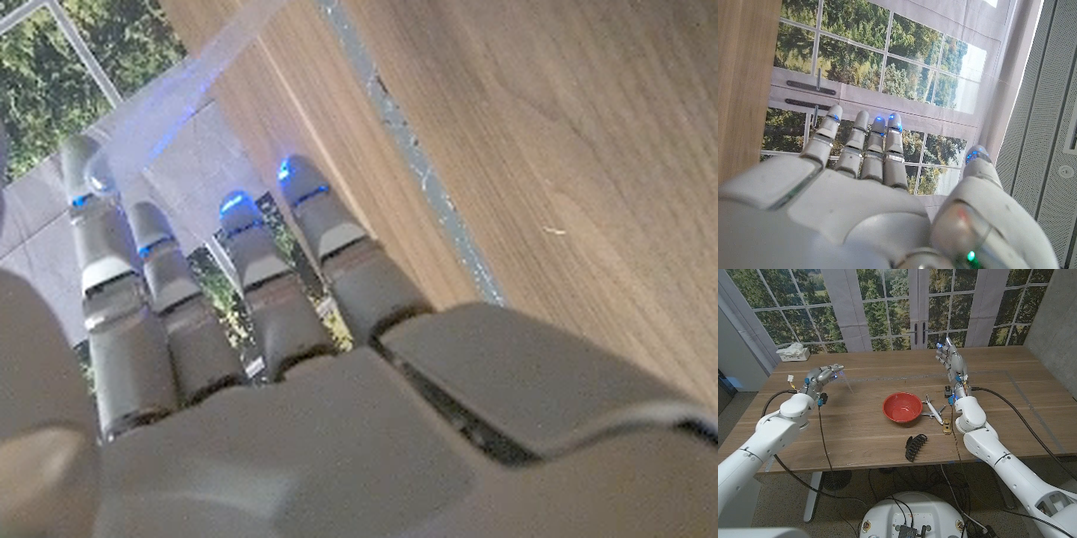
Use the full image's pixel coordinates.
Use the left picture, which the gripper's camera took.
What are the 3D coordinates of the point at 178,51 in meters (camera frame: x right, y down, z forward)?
(-0.175, -0.197, 0.489)

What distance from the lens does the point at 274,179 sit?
1.629 ft

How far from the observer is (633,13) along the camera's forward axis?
0.173 meters

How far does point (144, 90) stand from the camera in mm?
475

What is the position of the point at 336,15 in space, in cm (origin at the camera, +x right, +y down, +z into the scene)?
(-1.3, -11.8, 27.5)

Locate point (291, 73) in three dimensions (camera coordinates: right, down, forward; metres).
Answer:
(-0.046, -0.117, 0.347)

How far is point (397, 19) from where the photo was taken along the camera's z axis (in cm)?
24.4

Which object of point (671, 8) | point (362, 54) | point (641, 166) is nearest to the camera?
point (671, 8)

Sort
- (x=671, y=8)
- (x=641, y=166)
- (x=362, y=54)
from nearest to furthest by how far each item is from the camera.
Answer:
1. (x=671, y=8)
2. (x=641, y=166)
3. (x=362, y=54)

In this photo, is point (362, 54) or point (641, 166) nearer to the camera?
point (641, 166)

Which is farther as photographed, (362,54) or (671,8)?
(362,54)

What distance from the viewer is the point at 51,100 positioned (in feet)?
1.433

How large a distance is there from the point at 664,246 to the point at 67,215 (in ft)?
1.420

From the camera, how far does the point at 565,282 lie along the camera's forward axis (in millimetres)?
261

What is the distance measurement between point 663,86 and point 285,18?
0.672 feet

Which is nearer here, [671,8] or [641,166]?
[671,8]

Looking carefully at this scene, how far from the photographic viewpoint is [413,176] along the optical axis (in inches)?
11.97

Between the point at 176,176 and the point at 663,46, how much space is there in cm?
40.7

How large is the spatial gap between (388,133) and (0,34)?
1.252ft

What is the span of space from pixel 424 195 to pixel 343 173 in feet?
0.266

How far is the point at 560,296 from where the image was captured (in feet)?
0.881

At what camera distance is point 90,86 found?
45.3 centimetres

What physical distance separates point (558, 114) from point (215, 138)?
0.366m
